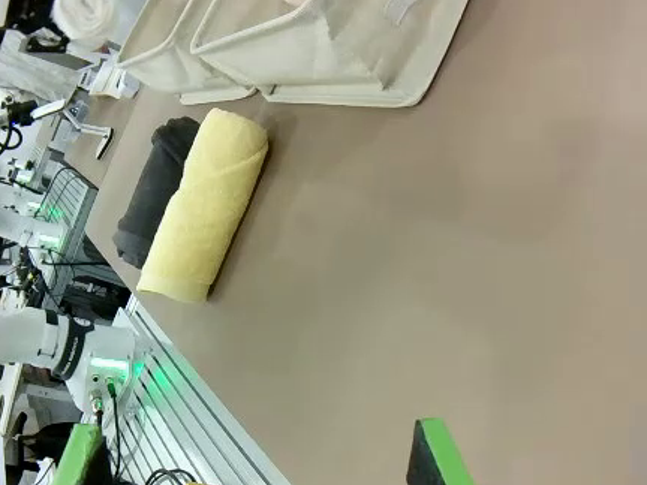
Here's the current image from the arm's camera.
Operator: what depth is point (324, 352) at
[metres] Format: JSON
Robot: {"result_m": 0.431}
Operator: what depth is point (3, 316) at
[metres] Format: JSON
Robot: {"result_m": 0.855}
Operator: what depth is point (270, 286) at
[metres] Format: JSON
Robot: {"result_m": 0.518}
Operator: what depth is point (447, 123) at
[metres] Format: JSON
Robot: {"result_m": 0.416}
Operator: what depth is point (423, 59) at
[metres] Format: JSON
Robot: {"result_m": 0.437}
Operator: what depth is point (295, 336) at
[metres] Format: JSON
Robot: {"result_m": 0.466}
